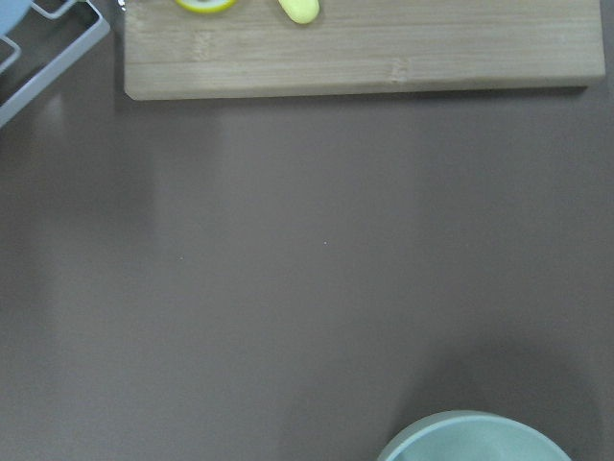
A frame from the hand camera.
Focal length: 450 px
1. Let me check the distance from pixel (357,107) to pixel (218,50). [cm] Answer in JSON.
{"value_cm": 10.4}
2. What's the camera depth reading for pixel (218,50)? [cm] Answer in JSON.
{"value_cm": 30.5}
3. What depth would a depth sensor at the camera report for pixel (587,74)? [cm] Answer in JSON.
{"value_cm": 30.7}
